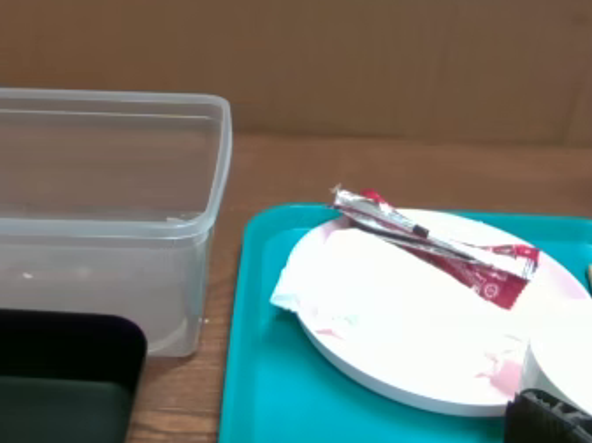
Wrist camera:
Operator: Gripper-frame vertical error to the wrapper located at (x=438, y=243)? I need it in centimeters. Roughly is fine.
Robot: down by 11
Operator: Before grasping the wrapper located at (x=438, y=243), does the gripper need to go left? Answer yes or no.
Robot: no
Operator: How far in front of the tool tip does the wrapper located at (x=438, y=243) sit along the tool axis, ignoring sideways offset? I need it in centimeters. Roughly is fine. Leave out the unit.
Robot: 26
